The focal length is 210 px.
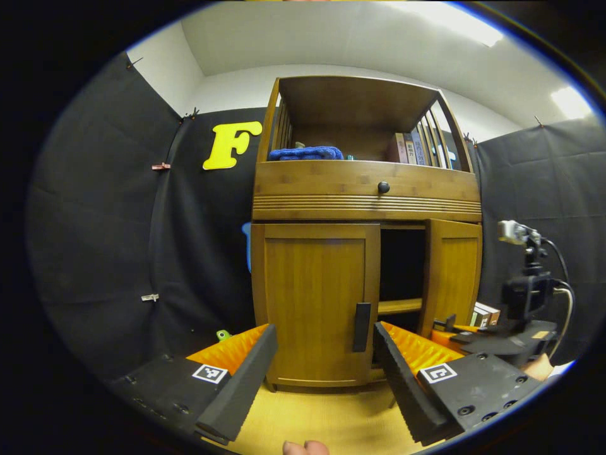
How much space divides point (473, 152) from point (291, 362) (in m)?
1.65

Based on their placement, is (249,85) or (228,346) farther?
(249,85)

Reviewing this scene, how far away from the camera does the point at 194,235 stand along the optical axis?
88.1 centimetres

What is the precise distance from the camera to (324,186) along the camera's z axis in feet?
1.41

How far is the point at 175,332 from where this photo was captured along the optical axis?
2.655 ft

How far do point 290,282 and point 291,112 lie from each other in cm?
75.7

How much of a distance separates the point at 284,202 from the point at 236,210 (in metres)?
0.53

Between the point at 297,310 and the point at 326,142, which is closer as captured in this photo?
the point at 297,310

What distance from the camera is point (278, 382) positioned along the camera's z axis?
1.374ft

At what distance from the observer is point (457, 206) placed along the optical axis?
37.8 cm

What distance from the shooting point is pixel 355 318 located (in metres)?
0.37

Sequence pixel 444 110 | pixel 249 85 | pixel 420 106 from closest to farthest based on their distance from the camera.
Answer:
pixel 444 110 → pixel 420 106 → pixel 249 85

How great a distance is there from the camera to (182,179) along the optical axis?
2.899ft

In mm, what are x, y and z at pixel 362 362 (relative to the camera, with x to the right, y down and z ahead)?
(141, 394, 392)

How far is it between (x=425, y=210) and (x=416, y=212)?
2.6cm

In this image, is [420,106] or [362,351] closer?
[362,351]

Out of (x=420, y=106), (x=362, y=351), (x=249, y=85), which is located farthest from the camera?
(x=249, y=85)

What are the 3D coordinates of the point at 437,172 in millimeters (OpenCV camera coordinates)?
(324, -155, 396)

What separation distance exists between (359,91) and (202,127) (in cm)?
86.5

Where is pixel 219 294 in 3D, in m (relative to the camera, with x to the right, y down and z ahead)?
(-0.414, 0.367, 0.882)

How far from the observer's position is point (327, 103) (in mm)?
655

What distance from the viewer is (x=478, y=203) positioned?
36.7 centimetres

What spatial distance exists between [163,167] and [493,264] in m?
1.92
